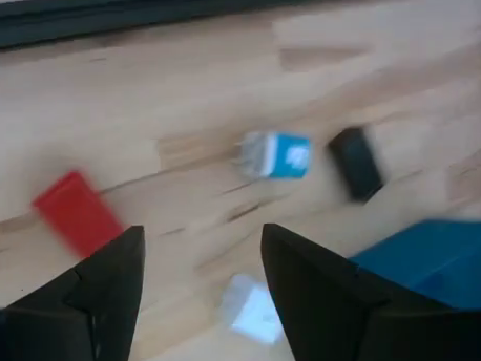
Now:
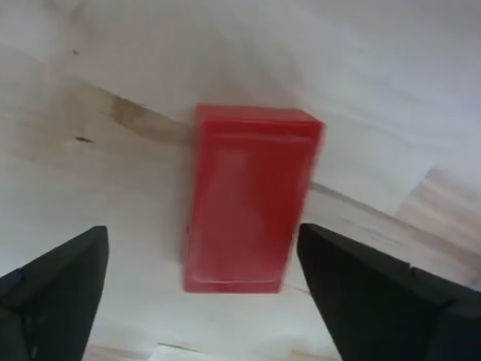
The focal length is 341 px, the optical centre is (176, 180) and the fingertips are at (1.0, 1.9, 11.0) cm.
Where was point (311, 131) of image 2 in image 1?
[72, 176]
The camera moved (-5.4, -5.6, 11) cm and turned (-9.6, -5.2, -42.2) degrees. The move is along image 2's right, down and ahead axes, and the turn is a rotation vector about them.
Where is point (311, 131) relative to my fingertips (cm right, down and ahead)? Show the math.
In image 1: (72, 176)
Lens distortion: small
Corrected for the turn = (72, 176) rotated by (9.6, 5.2, 42.2) degrees = (150, 65)
Disparity in x = 150 - 311 = -161 px
Pixels from centre = 150 - 176 = -26 px
Depth = (focal length · move right - pixels from centre · move ahead) / disparity = (341 · (-5.4) - (-26) · 11) / (-161) = (-1841.4 - (-286)) / (-161) = -1555.4 / (-161) = 9.7 cm
Right of the camera = (x - centre x) · depth / focal length = (311 - 176) · 9.7 / 341 = 3.8 cm
Down from the camera = (y - centre y) · depth / focal length = (131 - 180) · 9.7 / 341 = -1.4 cm
From the fingertips = (right, down, depth) - fingertips = (3.8, -1.4, 9.7) - (1.0, 1.9, 11.0) = (2.8, -3.3, -1.3) cm
Between the fingers? no
